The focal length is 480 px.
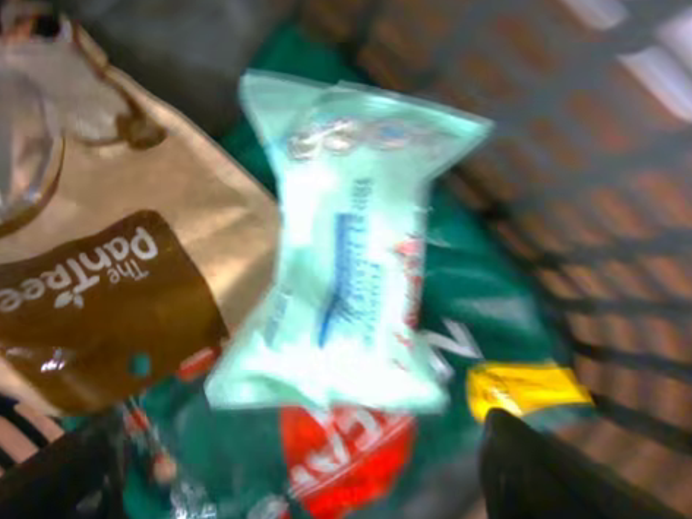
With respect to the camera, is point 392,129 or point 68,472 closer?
point 68,472

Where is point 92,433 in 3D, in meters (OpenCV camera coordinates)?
(-0.043, 0.029, 0.076)

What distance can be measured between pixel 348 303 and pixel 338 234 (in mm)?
24

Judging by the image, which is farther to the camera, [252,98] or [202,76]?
[202,76]

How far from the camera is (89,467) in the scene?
2.93 inches

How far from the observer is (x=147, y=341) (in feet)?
0.560

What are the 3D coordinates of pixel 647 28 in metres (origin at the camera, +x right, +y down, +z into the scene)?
(0.085, -0.065, 0.140)

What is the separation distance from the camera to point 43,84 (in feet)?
0.649

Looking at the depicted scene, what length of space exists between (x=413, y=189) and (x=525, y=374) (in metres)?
0.139

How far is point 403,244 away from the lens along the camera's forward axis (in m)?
0.156

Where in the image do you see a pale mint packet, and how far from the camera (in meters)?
(347, 266), 0.162 meters

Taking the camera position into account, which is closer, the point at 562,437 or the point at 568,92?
the point at 568,92

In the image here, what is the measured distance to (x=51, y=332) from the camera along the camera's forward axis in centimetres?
15.7

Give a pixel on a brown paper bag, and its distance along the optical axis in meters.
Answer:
(92, 274), 0.168 meters

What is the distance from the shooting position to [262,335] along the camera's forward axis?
0.165m

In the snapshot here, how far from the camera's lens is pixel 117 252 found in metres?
0.175

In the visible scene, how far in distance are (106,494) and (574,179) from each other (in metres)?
0.200

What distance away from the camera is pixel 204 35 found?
0.259 m

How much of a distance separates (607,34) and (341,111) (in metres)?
0.086
